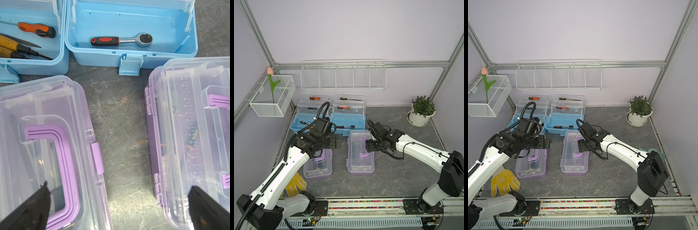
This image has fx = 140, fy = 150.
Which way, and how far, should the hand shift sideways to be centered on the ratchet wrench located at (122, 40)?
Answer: right: 0.7 inches
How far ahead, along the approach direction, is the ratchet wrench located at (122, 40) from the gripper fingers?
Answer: roughly 12.7 inches
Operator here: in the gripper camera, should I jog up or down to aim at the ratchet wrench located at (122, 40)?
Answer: up
